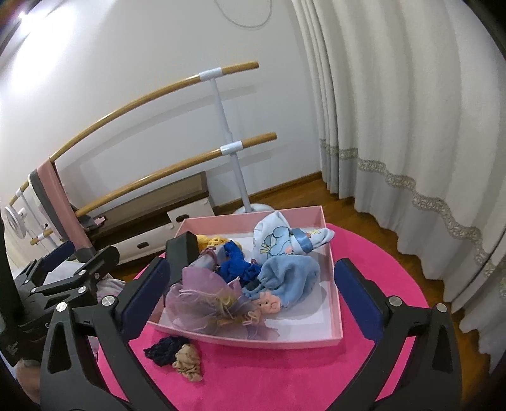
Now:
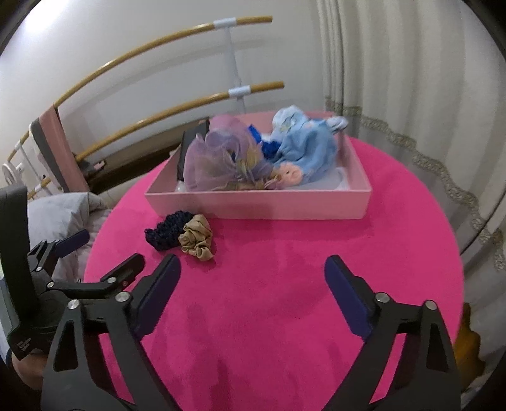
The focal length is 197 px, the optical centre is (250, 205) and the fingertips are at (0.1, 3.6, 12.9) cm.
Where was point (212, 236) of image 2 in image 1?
[201, 359]
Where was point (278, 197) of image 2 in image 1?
[255, 345]
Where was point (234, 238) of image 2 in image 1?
[220, 361]
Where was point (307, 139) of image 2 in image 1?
[286, 271]
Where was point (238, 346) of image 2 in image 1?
out of view
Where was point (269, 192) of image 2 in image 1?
[246, 342]
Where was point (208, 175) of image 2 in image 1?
[190, 316]
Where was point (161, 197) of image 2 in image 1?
[152, 325]
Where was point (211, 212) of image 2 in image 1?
[198, 339]
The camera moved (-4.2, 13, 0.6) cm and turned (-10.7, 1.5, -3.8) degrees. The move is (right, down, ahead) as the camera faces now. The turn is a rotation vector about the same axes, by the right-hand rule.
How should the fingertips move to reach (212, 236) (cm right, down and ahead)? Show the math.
In image 1: (201, 359)
Lens distortion: too large to triangulate
Estimated depth ≈ 23.1 cm
Right of the camera ≈ -4.6 cm
Down from the camera ≈ 3.8 cm
Offset = (right, down, depth) - fingertips = (-4.6, 3.8, 23.1) - (0.1, 3.6, 12.9) = (-4.7, 0.2, 10.2) cm
Would closing now pinch that exact spot? no
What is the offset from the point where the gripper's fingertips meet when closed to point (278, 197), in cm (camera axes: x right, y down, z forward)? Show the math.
In image 1: (255, 345)
Lens distortion: too large to triangulate
Estimated depth ≈ 20.7 cm
Right of the camera = (x - centre x) · depth / focal length = (278 - 250) · 20.7 / 197 = 2.9 cm
Down from the camera = (y - centre y) · depth / focal length = (197 - 205) · 20.7 / 197 = -0.8 cm
Offset = (right, down, depth) - fingertips = (2.9, -0.8, 20.7) - (0.1, 3.6, 12.9) = (2.8, -4.4, 7.8) cm
Would closing now pinch that exact spot? no
